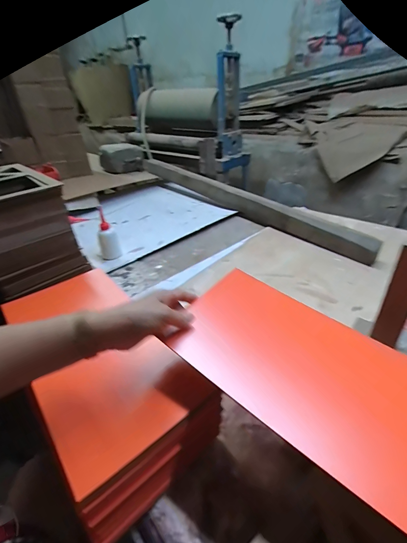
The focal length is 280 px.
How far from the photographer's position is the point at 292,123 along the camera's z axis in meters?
2.03

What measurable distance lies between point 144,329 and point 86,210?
1.12 meters

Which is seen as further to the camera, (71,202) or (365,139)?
(365,139)

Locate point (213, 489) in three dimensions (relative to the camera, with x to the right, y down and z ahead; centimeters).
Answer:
(1.3, 29.6, 38.0)

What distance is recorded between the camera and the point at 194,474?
0.39 metres

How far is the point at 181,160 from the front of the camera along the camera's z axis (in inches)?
73.23

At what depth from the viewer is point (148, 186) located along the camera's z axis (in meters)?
1.61

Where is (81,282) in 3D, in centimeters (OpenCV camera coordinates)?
(-27.2, 2.4, 62.4)

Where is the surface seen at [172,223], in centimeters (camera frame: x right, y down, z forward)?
(-12.5, -19.2, 112.4)

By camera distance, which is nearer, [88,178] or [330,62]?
[88,178]

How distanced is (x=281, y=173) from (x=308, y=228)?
46.59 inches

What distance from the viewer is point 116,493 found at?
30.6 cm

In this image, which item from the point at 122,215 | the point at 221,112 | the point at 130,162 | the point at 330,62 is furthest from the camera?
the point at 330,62

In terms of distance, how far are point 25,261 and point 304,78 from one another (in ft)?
8.36

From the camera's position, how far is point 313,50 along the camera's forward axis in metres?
2.22

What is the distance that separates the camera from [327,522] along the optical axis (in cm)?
30.5

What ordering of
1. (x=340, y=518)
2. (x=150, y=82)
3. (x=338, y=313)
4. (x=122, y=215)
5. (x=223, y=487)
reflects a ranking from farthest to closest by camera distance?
(x=150, y=82) > (x=122, y=215) > (x=338, y=313) > (x=223, y=487) > (x=340, y=518)

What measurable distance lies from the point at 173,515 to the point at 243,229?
0.83 meters

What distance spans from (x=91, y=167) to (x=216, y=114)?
0.82 meters

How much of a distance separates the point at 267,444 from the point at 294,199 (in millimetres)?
1709

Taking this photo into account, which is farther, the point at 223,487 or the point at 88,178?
the point at 88,178

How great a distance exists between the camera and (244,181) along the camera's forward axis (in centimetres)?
182.3

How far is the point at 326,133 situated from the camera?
5.528 feet
